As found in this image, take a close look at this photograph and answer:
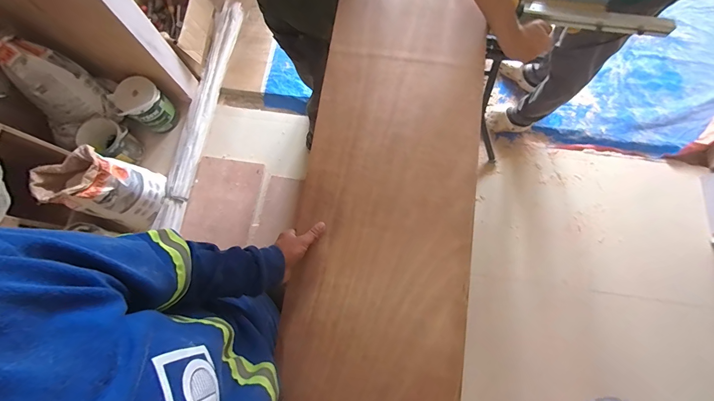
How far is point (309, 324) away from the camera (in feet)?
1.931

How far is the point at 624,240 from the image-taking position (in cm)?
146.2

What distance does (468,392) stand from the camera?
4.589ft

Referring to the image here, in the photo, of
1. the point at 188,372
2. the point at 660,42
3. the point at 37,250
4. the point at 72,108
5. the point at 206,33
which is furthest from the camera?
the point at 660,42

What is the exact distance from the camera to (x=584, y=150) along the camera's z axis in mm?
1594

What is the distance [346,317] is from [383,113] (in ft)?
1.318

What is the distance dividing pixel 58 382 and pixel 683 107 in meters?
2.388

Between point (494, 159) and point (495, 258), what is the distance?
0.463 meters

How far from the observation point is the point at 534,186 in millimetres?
1542

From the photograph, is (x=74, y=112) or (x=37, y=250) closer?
(x=37, y=250)

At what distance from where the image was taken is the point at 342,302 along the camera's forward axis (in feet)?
1.962

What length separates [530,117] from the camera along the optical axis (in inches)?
56.89

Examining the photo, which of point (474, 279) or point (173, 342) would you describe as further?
point (474, 279)

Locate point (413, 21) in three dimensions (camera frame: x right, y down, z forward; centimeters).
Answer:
(12.1, -38.7, 71.3)

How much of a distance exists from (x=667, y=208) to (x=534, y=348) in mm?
916

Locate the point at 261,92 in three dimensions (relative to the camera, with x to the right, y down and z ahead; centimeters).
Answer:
(-47.7, -53.9, 165.1)

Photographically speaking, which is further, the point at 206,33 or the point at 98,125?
the point at 206,33

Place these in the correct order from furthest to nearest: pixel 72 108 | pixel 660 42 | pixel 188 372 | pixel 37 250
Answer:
pixel 660 42, pixel 72 108, pixel 188 372, pixel 37 250

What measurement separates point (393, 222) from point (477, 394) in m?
1.175

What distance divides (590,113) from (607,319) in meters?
0.976

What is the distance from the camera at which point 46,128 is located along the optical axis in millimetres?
1344

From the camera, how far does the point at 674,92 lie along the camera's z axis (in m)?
1.673

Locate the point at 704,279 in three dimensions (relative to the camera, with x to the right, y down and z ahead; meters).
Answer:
(1.531, 0.348, 1.454)
